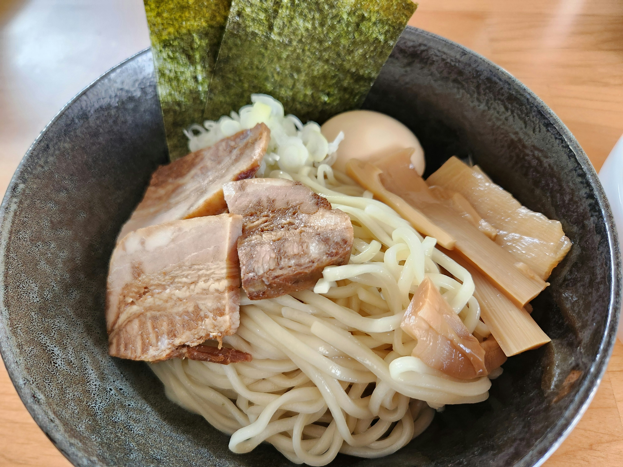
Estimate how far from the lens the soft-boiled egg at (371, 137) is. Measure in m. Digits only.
0.243

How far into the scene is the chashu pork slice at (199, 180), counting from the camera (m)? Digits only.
0.230

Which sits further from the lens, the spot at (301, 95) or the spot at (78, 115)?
spot at (301, 95)

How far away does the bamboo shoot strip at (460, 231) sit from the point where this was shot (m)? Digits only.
0.212

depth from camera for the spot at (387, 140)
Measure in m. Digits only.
0.244

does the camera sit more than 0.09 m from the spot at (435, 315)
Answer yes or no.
yes

